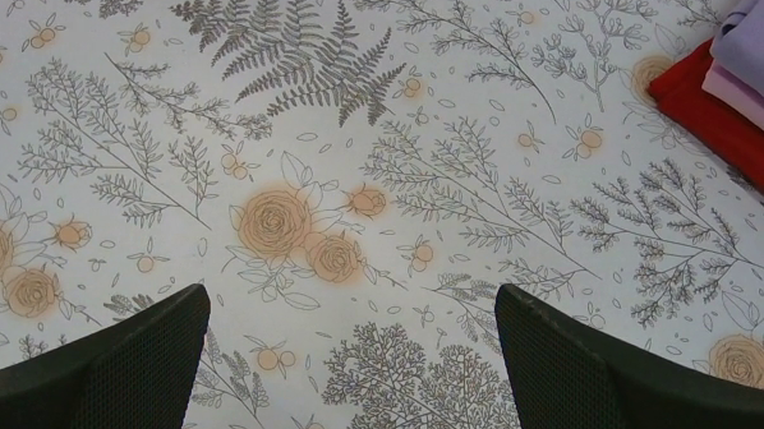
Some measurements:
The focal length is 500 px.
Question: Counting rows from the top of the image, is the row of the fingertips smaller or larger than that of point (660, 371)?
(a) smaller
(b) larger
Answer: a

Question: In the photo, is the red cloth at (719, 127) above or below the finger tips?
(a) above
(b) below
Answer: a

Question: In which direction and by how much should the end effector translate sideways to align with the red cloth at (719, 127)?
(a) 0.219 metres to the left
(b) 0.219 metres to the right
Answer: b

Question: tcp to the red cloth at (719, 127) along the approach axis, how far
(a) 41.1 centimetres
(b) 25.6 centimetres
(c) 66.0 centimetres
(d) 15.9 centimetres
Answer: d

